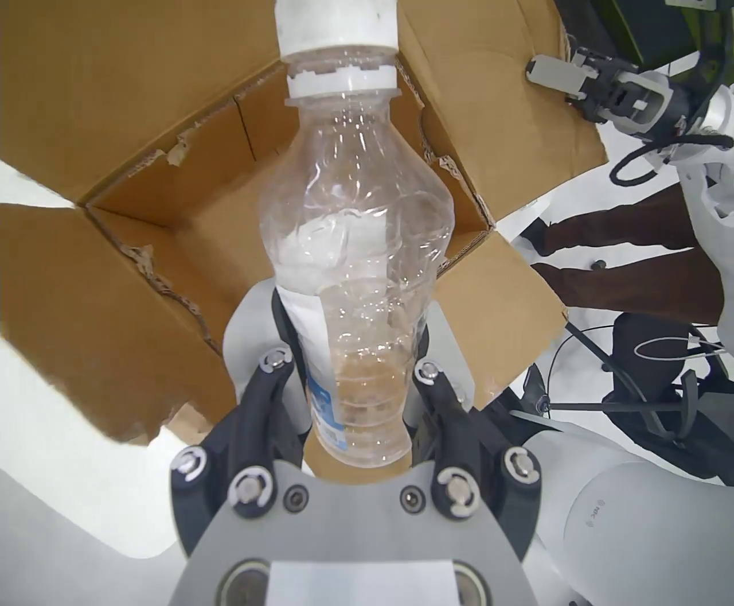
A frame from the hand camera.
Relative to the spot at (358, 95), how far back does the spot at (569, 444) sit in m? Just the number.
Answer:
0.378
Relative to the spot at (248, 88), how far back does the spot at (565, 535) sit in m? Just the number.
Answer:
0.130
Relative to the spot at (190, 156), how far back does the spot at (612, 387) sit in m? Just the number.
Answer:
1.215
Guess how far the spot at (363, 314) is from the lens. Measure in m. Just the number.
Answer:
0.093
